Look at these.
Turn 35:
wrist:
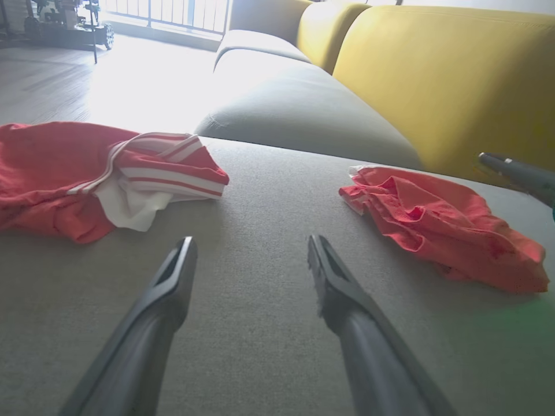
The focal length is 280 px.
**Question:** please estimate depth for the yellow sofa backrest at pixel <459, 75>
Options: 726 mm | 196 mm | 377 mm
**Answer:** 726 mm

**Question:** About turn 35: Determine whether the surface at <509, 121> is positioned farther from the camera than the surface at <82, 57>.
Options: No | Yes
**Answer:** No

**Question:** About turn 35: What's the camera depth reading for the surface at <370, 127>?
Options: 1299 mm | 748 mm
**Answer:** 748 mm

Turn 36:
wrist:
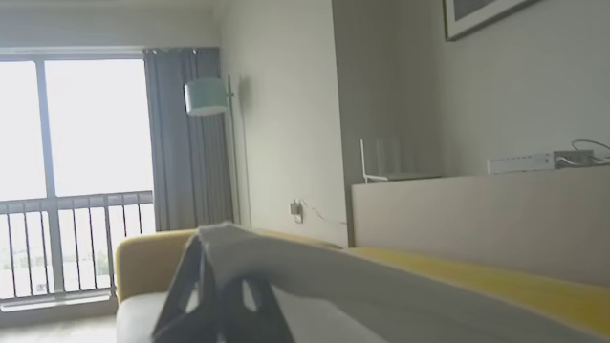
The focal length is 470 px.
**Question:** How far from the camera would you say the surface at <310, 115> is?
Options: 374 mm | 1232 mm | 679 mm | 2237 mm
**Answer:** 2237 mm

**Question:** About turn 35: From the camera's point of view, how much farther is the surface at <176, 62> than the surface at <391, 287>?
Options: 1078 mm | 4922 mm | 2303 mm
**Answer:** 2303 mm

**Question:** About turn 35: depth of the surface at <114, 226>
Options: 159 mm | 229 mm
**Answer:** 229 mm

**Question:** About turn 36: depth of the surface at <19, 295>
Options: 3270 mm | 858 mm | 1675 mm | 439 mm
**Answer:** 3270 mm

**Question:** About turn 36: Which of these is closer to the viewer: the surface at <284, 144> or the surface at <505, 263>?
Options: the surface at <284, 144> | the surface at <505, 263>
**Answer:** the surface at <505, 263>

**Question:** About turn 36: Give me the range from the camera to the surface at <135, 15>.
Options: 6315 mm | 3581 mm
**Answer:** 3581 mm

